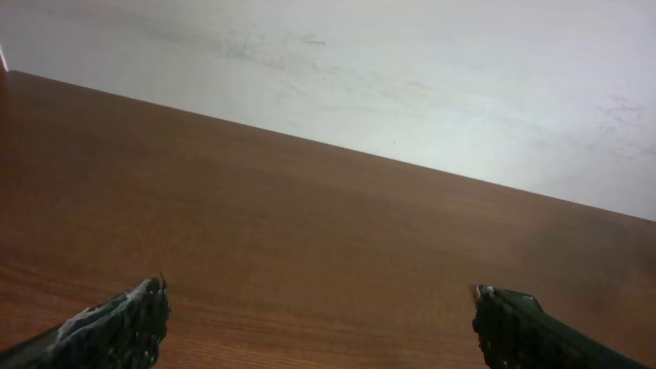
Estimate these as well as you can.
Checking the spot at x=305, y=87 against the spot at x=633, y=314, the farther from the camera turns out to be the spot at x=305, y=87.
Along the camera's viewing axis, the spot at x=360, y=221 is 43.7 centimetres out.
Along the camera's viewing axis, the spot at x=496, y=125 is 59.3 centimetres out.
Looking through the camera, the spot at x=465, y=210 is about 52.9 centimetres away.
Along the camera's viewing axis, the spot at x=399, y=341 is 29.4 centimetres out.
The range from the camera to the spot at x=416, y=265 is 38.7 centimetres.
